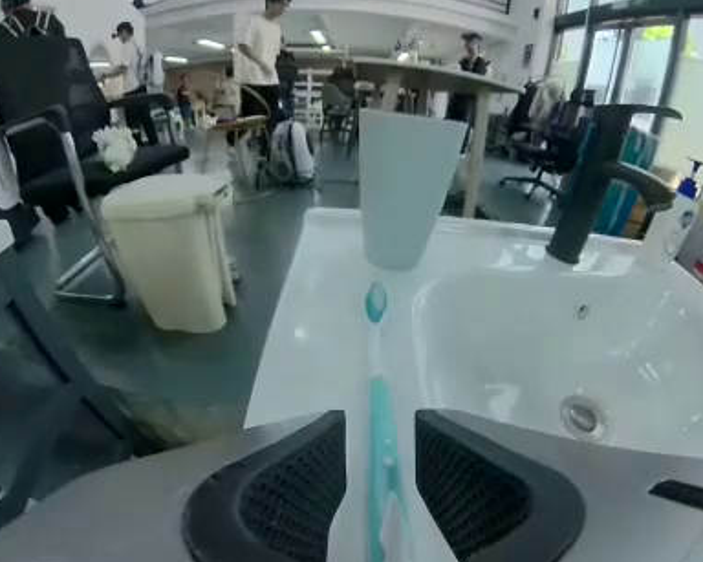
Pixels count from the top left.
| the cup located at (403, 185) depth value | 185mm |
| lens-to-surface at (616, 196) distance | 1547mm |
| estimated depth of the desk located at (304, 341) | 175mm |
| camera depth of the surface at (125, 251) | 584mm |
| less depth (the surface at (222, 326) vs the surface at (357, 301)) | the surface at (357, 301) |
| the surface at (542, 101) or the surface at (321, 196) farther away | the surface at (542, 101) |
